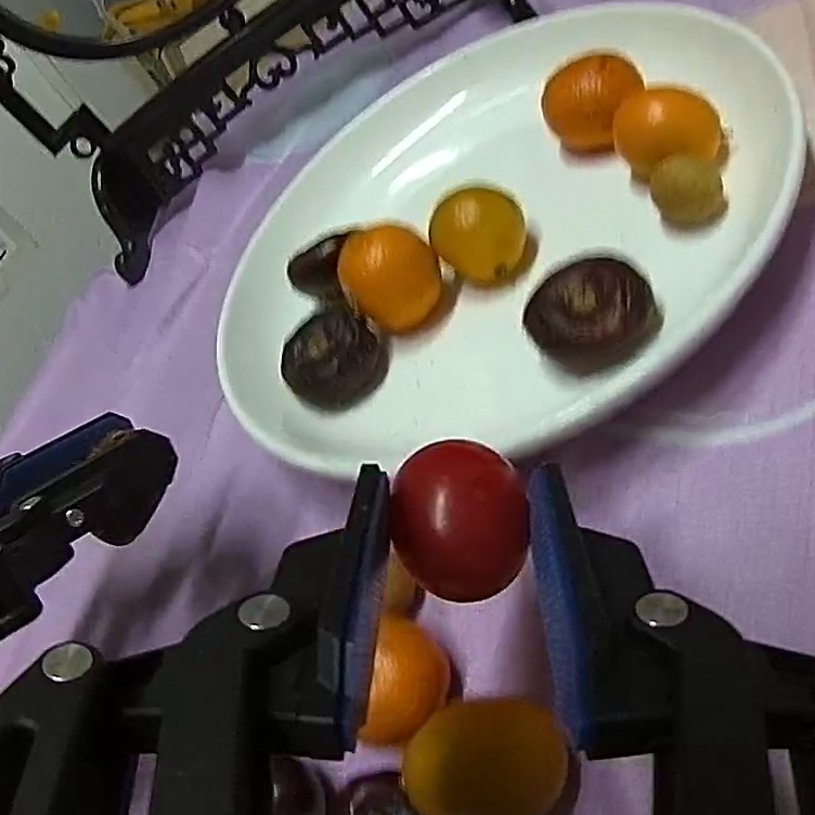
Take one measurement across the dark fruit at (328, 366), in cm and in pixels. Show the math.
Real size ≈ 3.9 cm
Edge pixels: (299, 396), (371, 324)
Size in the image = √((371 − 299)² + (396 − 324)²) = 102 px
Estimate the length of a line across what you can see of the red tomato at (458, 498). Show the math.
Real size ≈ 3.1 cm
Edge pixels: (458, 440), (458, 602)
Size in the image = 602 − 440 = 162 px
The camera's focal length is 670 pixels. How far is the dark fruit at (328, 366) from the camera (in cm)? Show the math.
Depth = focal length × real size / size in the image = 670 × 3.9 / 102 = 25.6 cm
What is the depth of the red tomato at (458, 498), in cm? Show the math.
Depth = focal length × real size / size in the image = 670 × 3.1 / 162 = 12.8 cm
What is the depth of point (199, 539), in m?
0.258
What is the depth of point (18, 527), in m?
0.139
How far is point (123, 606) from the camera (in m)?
0.253
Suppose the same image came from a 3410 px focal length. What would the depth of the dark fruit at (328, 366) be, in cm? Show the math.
Depth = focal length × real size / size in the image = 3410 × 3.9 / 102 = 130.4 cm
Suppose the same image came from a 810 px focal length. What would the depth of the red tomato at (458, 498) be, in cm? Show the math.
Depth = focal length × real size / size in the image = 810 × 3.1 / 162 = 15.5 cm
